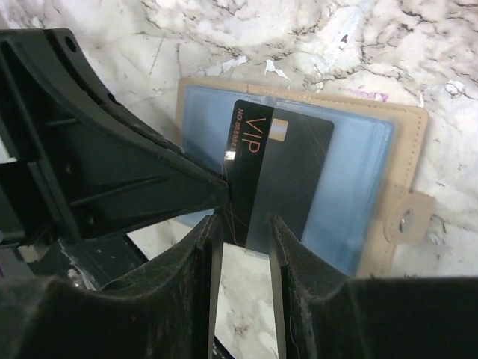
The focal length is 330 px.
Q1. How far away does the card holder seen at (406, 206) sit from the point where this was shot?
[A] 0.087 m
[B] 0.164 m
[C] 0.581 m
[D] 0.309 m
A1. [B] 0.164 m

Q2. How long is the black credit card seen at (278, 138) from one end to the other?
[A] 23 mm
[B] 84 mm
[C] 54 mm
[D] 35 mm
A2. [B] 84 mm

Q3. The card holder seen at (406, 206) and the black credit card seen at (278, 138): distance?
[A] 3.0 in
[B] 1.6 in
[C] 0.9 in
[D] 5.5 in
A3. [A] 3.0 in

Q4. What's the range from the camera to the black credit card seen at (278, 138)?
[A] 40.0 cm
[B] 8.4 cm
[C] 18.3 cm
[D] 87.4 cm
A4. [C] 18.3 cm

